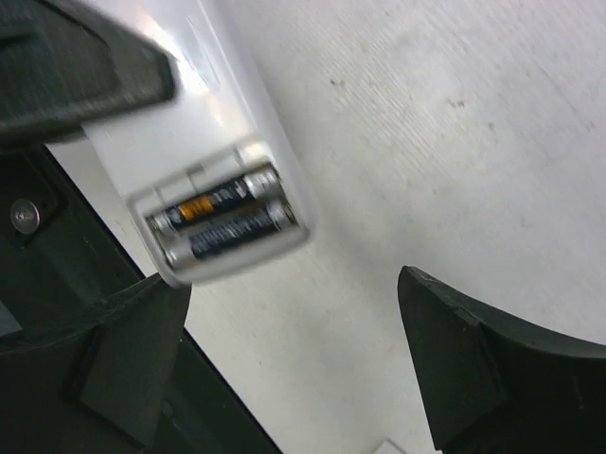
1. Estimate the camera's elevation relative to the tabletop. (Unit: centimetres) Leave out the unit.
26.5
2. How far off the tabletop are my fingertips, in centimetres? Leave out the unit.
12.4
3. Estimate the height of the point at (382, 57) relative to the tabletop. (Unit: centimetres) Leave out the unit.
0.0
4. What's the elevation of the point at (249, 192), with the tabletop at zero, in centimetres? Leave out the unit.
17.0
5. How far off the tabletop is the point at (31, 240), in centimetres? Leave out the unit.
0.0
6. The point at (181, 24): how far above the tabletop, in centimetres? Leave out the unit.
17.5
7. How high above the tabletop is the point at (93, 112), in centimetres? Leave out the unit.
17.9
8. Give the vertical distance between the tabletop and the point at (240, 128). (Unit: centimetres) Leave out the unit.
17.0
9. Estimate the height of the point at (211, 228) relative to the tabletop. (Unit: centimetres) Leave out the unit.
16.8
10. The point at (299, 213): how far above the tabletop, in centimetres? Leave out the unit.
17.1
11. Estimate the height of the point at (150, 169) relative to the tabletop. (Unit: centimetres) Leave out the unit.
17.0
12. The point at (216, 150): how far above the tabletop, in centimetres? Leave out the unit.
17.0
